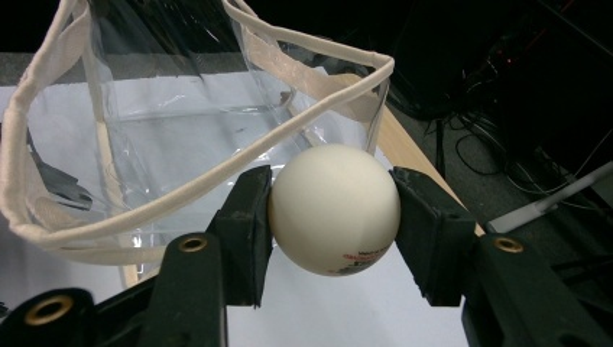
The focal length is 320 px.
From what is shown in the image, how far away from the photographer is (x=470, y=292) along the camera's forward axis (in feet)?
0.233

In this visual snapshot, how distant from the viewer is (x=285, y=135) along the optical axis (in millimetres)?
175

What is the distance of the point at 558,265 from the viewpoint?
122.6 cm

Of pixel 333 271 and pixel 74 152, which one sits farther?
pixel 74 152

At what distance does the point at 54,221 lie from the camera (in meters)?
0.158

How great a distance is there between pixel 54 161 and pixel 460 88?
68.95 inches

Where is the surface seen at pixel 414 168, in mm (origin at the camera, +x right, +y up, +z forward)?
(170, 7, 493)

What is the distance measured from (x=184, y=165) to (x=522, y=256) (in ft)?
1.139

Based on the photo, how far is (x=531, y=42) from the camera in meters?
1.510

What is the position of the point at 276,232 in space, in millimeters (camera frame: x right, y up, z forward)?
(-8, -17, 90)

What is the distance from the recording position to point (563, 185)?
4.844ft

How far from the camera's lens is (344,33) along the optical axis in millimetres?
1454

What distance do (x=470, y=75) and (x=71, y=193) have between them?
5.984ft

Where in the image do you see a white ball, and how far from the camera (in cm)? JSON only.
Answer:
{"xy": [333, 208], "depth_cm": 8.2}

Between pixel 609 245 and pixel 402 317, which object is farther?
pixel 609 245

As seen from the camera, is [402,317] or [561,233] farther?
[561,233]

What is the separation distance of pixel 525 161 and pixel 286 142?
1661mm

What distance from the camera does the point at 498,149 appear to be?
1642 millimetres

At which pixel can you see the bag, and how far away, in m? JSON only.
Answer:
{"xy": [174, 136], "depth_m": 0.377}
